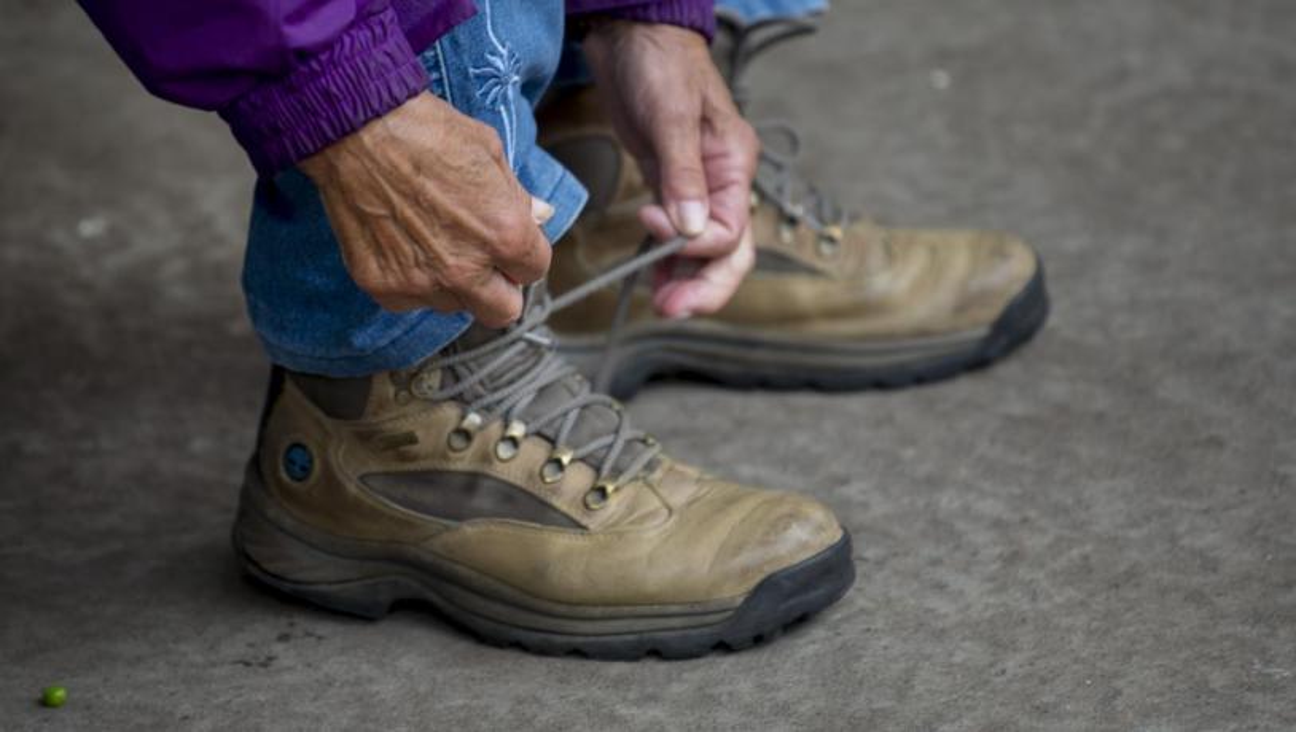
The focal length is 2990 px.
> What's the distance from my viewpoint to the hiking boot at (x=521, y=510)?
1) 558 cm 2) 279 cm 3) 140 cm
3)
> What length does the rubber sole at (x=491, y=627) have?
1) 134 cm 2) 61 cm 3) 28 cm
3)
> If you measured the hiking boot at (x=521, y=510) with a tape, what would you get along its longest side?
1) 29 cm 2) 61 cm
1)
